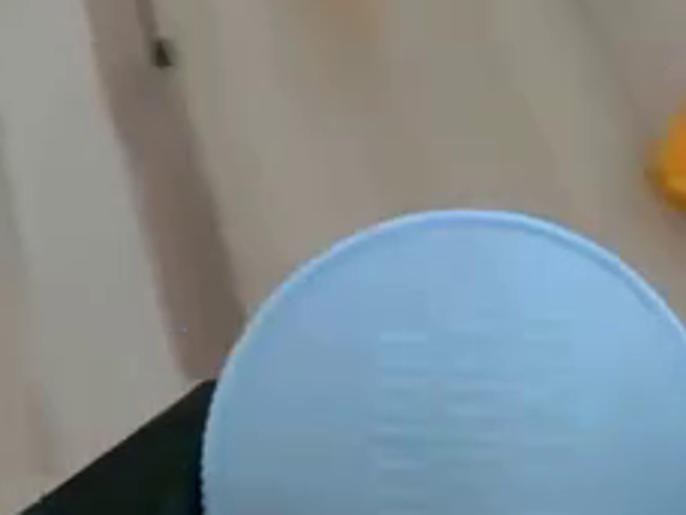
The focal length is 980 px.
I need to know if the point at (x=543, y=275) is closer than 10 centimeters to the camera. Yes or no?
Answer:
yes
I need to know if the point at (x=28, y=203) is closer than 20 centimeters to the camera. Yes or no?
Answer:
no
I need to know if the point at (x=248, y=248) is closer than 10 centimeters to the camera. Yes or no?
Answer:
no
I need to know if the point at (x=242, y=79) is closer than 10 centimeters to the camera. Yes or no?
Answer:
no
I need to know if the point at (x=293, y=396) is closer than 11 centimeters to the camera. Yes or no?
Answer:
yes
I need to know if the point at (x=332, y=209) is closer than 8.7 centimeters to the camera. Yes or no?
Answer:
no
